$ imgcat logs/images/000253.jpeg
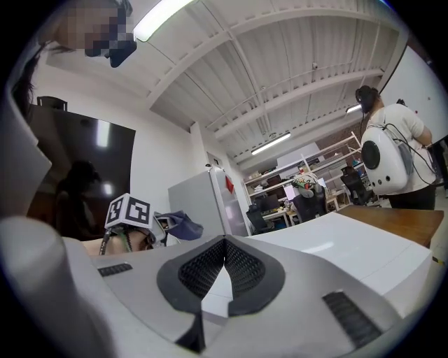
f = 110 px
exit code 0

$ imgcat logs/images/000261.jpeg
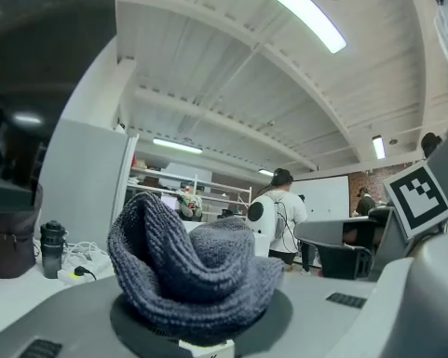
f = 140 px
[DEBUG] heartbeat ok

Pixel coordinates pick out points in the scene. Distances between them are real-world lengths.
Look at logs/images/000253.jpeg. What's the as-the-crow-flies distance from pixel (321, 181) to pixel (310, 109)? about 6.7 ft
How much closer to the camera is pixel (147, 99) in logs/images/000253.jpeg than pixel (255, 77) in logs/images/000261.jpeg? 2.3 ft
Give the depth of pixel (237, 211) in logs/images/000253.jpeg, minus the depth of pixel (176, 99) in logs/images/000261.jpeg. -4.0 ft
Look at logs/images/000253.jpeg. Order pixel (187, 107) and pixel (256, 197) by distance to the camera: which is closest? pixel (187, 107)
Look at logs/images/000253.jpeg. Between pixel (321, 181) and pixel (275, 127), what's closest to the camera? pixel (321, 181)
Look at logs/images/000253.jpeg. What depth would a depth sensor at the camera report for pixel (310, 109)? about 7.0 ft
